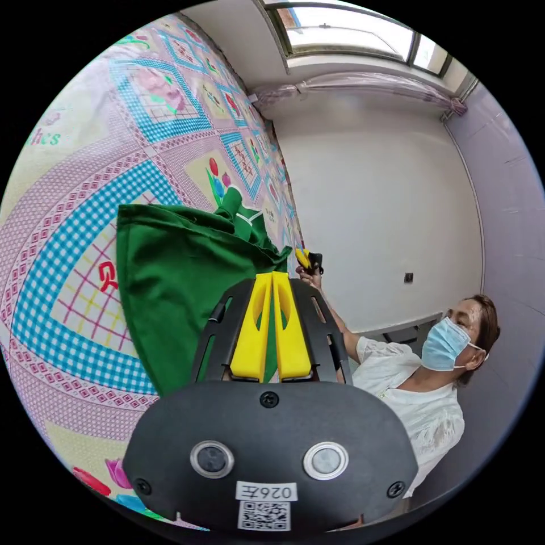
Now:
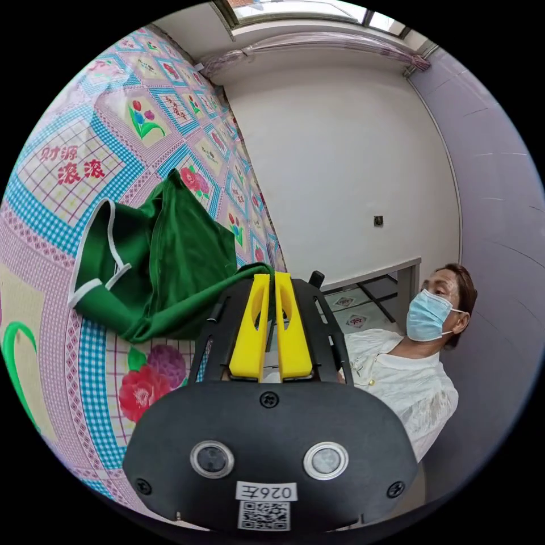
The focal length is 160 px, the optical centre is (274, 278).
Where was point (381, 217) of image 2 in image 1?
[411, 274]
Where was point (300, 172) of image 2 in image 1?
[342, 224]
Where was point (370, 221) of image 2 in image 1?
[401, 277]
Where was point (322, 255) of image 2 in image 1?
[352, 306]
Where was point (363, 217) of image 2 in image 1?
[396, 273]
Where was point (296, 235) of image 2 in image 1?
[330, 285]
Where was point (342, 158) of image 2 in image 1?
[382, 214]
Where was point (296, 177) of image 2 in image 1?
[337, 229]
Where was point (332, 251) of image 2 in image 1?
[362, 303]
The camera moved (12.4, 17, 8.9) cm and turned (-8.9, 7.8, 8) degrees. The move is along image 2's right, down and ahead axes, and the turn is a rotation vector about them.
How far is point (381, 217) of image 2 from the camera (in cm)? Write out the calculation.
In image 1: (411, 274)
Lens distortion: too large to triangulate
Estimated depth: about 131.3 cm
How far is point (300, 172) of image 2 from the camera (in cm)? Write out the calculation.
In image 1: (342, 224)
Lens distortion: too large to triangulate
Estimated depth: about 124.8 cm
